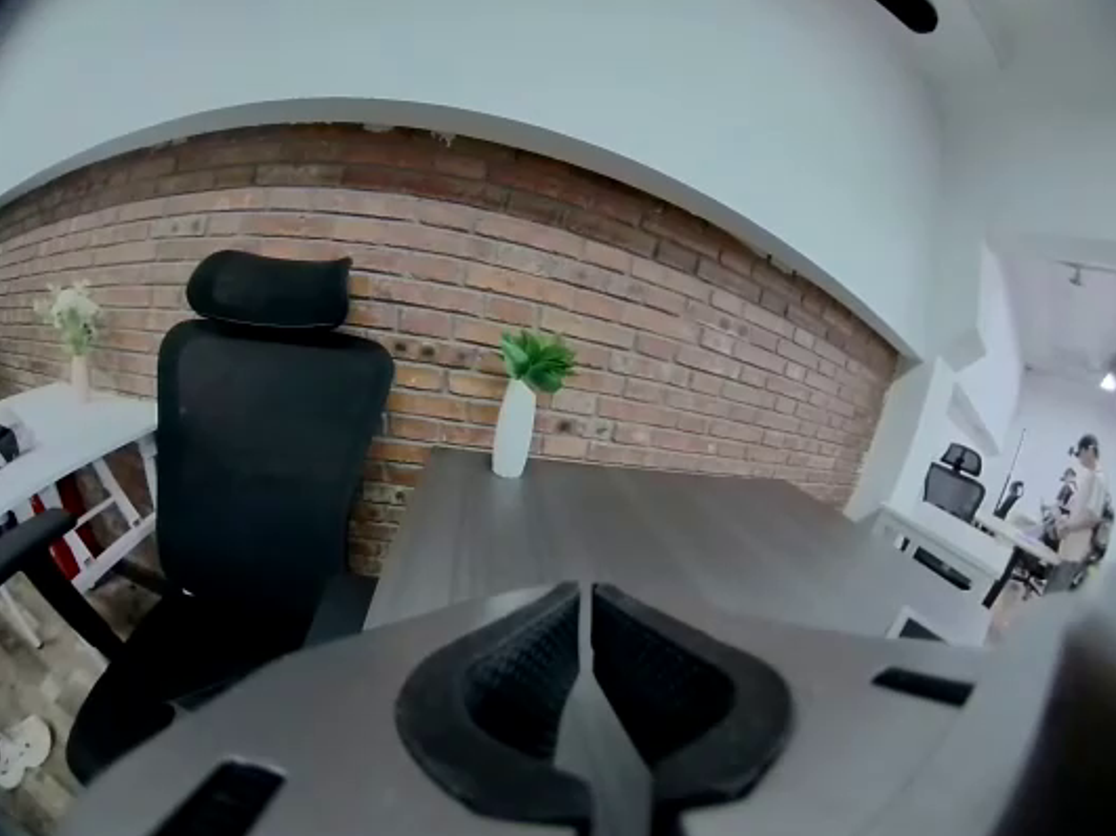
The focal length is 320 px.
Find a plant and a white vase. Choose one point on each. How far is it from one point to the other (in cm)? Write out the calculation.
Plant: pixel (536, 360), depth ≈ 57.9 cm
White vase: pixel (520, 404), depth ≈ 60.4 cm
Difference in the image plane ≈ 8.8 cm
Depth difference = 60.4 - 57.9 = 2.5 cm
Distance = √(difference in the image plane² + depth difference²) = √(8.8² + 2.5²) = 9.1 cm
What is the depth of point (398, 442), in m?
0.68
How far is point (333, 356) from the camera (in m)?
0.50
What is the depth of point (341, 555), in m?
0.49
